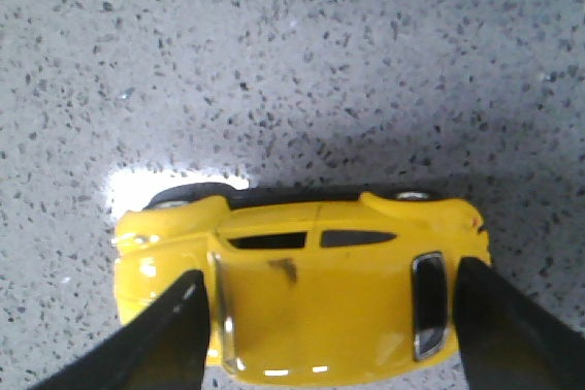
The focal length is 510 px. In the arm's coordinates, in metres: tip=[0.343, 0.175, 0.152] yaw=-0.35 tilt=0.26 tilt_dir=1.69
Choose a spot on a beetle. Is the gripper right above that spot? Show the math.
Beetle: at (321, 289)
Where the gripper would land: (339, 303)
Offset right in the image: about -0.005 m
Offset up in the image: about 0.004 m
Image right, in the arm's axes = (cos(yaw), sin(yaw)) = (cos(-0.35), sin(-0.35)) = (0.939, -0.343)
Image up, in the arm's axes = (-sin(yaw), cos(yaw)) = (0.343, 0.939)
Move = offset right * image right + offset up * image up = -0.005 * (0.939, -0.343) + 0.004 * (0.343, 0.939) = (-0.003, 0.005) m
Goal = tip + move = (0.343, 0.175) + (-0.003, 0.005) = (0.340, 0.180) m
Length of the move = sqrt((-0.003)^2 + 0.005^2) = 0.006 m
Lined up (within 0.02 m)? 0.006 < 0.02, so yes
